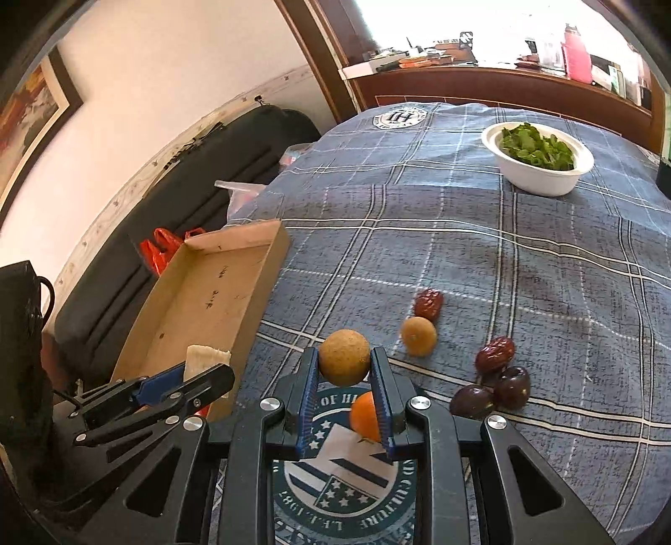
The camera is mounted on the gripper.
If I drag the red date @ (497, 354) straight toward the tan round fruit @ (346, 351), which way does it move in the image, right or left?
left
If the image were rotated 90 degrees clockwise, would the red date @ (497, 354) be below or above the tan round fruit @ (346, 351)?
below
